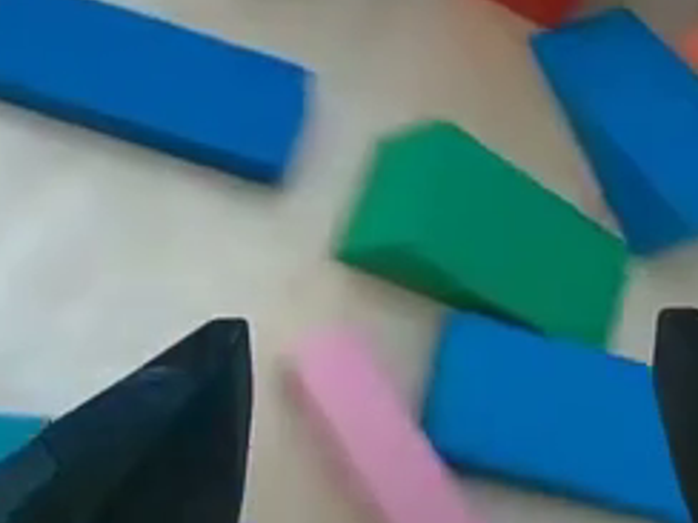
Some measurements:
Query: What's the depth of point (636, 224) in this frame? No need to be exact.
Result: 8 inches
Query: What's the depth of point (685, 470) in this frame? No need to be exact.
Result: 4 inches
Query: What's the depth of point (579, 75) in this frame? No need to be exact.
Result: 8 inches
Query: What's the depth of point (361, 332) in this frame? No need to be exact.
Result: 8 inches
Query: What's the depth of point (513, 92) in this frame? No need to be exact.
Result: 9 inches
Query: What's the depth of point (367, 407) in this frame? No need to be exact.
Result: 7 inches
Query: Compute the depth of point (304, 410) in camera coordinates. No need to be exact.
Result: 8 inches
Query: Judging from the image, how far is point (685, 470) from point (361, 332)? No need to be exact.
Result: 4 inches
